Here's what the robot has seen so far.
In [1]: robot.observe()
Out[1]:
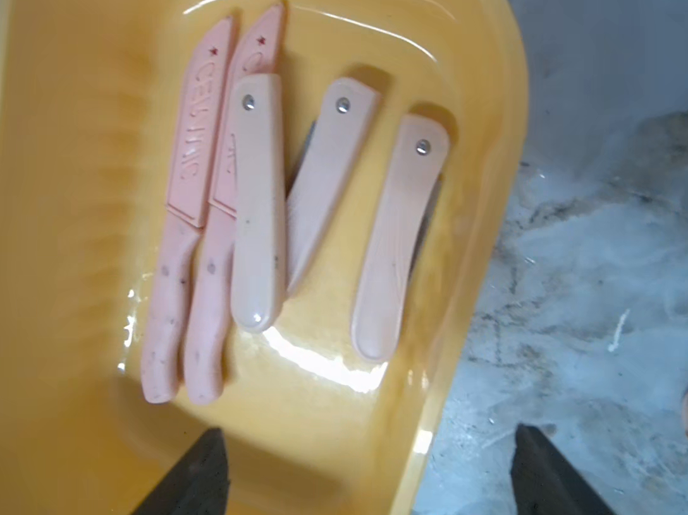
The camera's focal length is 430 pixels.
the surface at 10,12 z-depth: 128 mm
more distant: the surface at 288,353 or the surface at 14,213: the surface at 288,353
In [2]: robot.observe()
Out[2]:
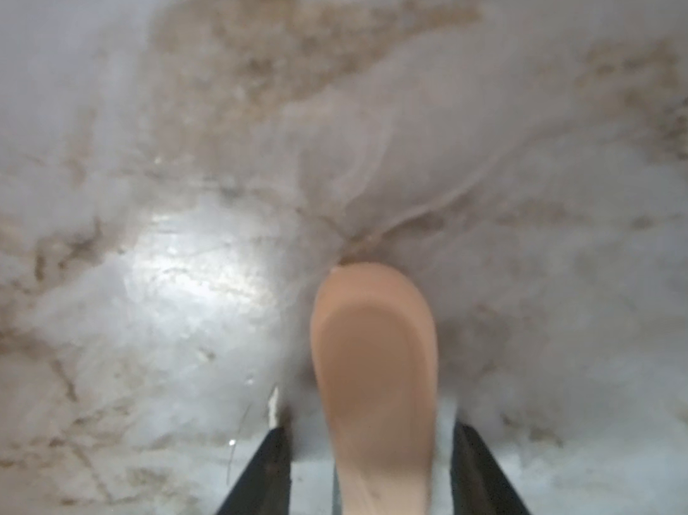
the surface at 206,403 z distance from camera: 99 mm
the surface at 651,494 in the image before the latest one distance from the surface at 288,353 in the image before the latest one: 166 mm
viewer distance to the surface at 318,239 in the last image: 78 mm
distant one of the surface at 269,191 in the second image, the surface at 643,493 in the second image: the surface at 643,493 in the second image
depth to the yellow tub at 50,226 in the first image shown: 172 mm
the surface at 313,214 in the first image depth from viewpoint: 177 mm
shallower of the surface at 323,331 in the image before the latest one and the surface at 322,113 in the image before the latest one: the surface at 322,113 in the image before the latest one
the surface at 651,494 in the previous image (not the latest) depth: 182 mm
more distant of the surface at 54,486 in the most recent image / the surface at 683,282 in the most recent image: the surface at 54,486 in the most recent image
